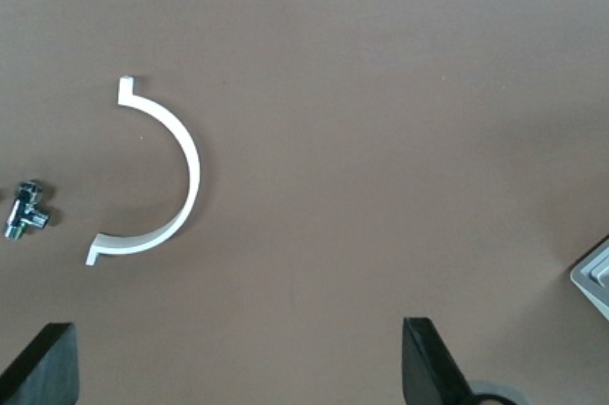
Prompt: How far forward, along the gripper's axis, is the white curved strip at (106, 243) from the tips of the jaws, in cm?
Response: 39.7 centimetres

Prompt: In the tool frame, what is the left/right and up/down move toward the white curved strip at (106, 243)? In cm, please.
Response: left: 16.6 centimetres, down: 9.5 centimetres

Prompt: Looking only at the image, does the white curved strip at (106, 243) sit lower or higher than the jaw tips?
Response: higher

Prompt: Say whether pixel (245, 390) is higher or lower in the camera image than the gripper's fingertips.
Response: lower

